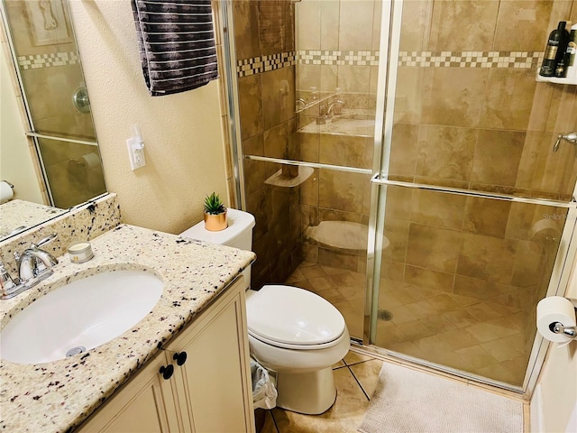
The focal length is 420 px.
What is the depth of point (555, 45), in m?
1.870
